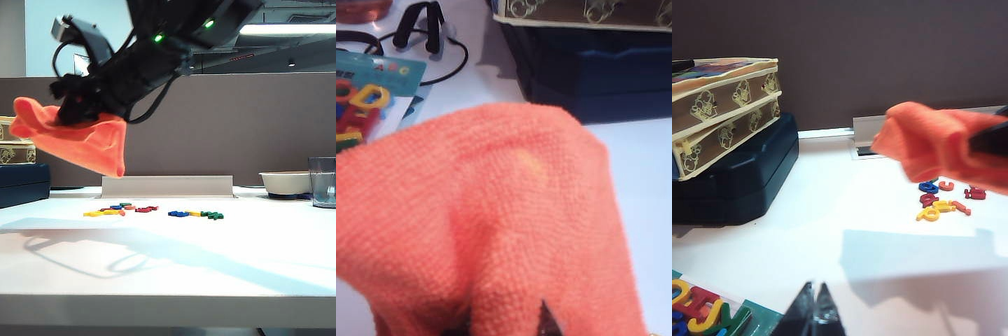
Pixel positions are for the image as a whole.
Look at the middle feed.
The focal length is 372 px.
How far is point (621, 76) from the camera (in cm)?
36.5
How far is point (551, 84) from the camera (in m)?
0.371
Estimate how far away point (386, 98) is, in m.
0.330
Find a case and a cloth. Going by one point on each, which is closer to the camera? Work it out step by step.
Case: pixel (634, 77), depth ~ 37.1 cm
Cloth: pixel (477, 233), depth ~ 9.2 cm
Depths: 9.2 < 37.1
Closer: cloth
